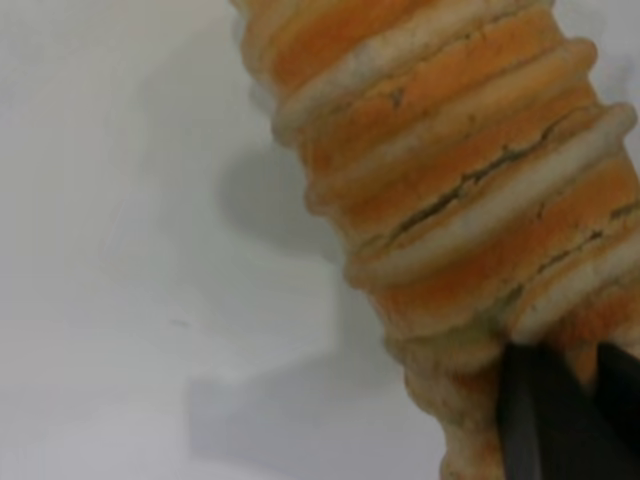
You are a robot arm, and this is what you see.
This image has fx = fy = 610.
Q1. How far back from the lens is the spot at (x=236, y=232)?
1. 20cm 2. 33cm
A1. 1.

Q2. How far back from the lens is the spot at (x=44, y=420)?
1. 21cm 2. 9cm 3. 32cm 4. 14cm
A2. 1.

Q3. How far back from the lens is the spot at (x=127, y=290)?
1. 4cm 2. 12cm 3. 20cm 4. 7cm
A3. 3.

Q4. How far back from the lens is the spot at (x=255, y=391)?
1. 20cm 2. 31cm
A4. 1.

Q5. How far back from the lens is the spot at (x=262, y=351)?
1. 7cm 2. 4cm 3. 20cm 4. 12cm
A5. 3.

